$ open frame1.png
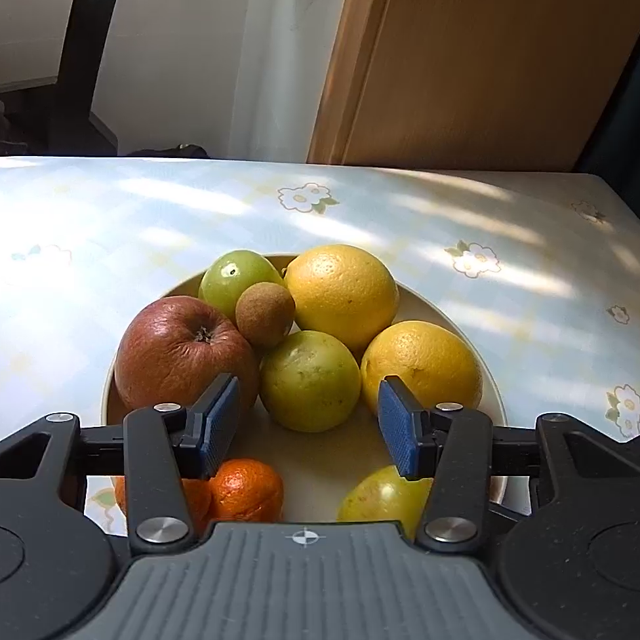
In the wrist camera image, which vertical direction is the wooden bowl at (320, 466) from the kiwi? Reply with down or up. down
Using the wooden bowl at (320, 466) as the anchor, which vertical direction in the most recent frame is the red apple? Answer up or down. up
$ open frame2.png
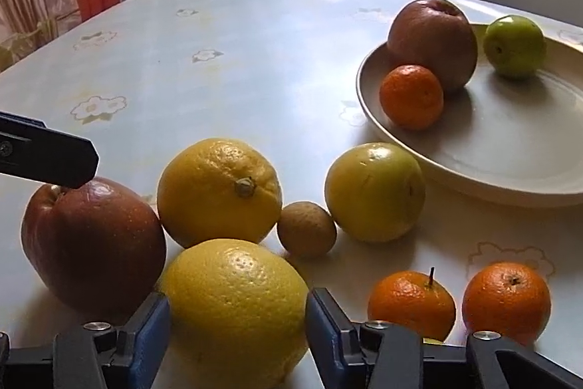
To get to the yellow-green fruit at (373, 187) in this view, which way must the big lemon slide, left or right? right
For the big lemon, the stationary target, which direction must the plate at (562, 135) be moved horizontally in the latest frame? left
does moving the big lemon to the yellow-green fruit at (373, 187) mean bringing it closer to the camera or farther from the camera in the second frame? farther
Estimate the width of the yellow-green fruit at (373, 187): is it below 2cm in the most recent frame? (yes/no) no
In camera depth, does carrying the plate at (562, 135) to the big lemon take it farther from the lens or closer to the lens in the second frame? closer
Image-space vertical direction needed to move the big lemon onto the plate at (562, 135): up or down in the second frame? up
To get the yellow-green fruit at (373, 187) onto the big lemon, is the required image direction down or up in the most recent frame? down
